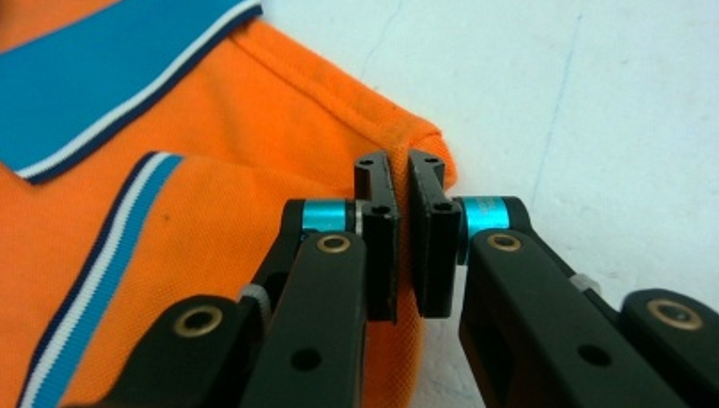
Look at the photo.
**Question:** In this picture, how far from the camera is the spot at pixel x=282, y=163?
(A) 0.072 meters
(B) 0.237 meters
(C) 0.040 meters
(D) 0.131 meters
**Answer:** D

**Question:** How far into the scene is the spot at pixel x=260, y=187, counting from the camera?
(A) 0.118 meters
(B) 0.071 meters
(C) 0.043 meters
(D) 0.026 meters
**Answer:** A

**Question:** Camera-wise, the spot at pixel x=549, y=70 or the spot at pixel x=376, y=321, which is closer?
(A) the spot at pixel x=549, y=70
(B) the spot at pixel x=376, y=321
**Answer:** B

**Question:** Between the spot at pixel x=641, y=145 and the spot at pixel x=438, y=323, what's closest to the camera?
(A) the spot at pixel x=438, y=323
(B) the spot at pixel x=641, y=145
**Answer:** A

**Question:** Looking at this photo, what's the depth of the spot at pixel x=212, y=148?
(A) 0.020 meters
(B) 0.073 meters
(C) 0.039 meters
(D) 0.139 meters
**Answer:** D

